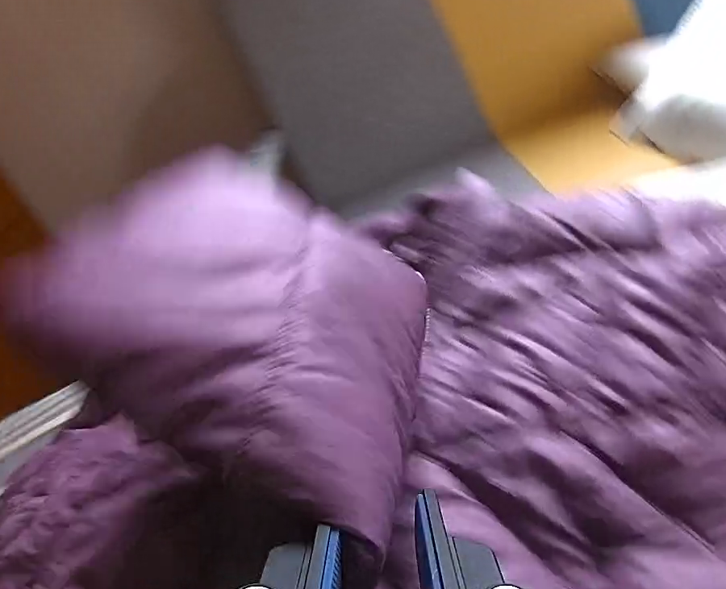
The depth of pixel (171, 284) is 11.8 centimetres.
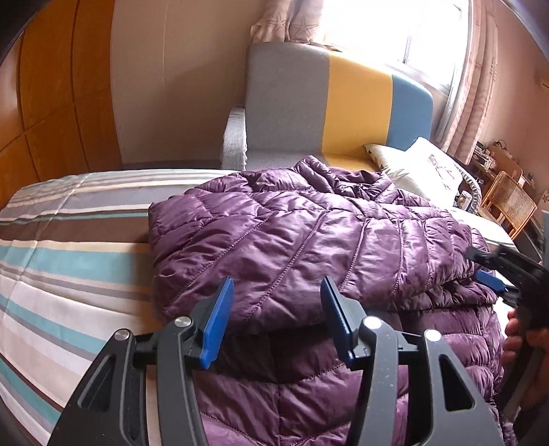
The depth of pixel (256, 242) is 15.5 centimetres.
